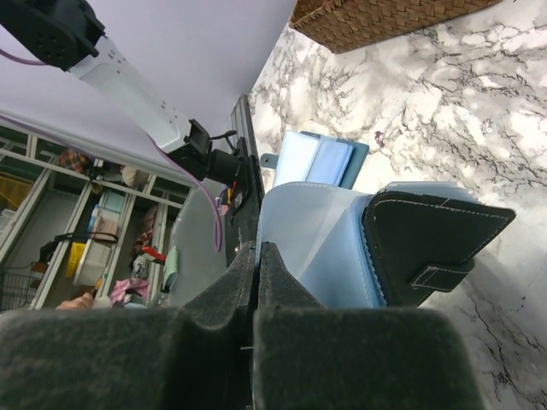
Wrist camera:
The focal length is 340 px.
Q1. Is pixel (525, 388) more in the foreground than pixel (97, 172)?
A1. Yes

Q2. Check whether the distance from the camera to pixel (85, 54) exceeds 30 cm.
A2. Yes

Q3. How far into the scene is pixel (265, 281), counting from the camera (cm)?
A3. ~9.9 cm

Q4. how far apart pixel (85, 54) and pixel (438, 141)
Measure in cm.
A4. ~45.2 cm

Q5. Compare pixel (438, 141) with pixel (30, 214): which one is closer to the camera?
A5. Pixel (438, 141)

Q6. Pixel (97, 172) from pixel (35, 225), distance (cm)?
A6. ~55.4 cm

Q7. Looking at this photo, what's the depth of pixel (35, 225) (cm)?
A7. ~233.1 cm

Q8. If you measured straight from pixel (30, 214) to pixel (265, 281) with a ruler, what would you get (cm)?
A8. ~281.8 cm

